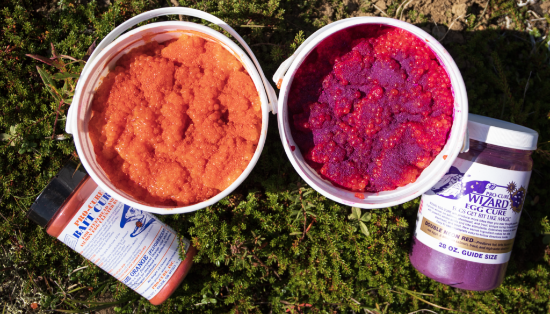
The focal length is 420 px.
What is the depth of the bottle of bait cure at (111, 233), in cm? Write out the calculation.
Endpoints: (46, 186), (182, 280)
Real size ≈ 16.7 cm
Size in the image = sqrt((182 - 46)^2 + (280 - 186)^2) = 165 px
Depth = focal length * real size / size in the image = 420 * 16.7 / 165 = 42.5 cm
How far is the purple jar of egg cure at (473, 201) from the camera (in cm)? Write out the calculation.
Endpoints: (493, 118), (450, 286)
Real size ≈ 17.0 cm
Size in the image = sqrt((493 - 450)^2 + (286 - 118)^2) = 173 px
Depth = focal length * real size / size in the image = 420 * 17.0 / 173 = 41.3 cm
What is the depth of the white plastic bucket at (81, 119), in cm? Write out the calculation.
Endpoints: (69, 110), (275, 110)
Real size ≈ 18.9 cm
Size in the image = 275 - 69 = 206 px
Depth = focal length * real size / size in the image = 420 * 18.9 / 206 = 38.5 cm
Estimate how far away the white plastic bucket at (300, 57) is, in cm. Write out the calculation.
Endpoints: (277, 112), (468, 112)
Real size ≈ 17.7 cm
Size in the image = 468 - 277 = 191 px
Depth = focal length * real size / size in the image = 420 * 17.7 / 191 = 38.9 cm
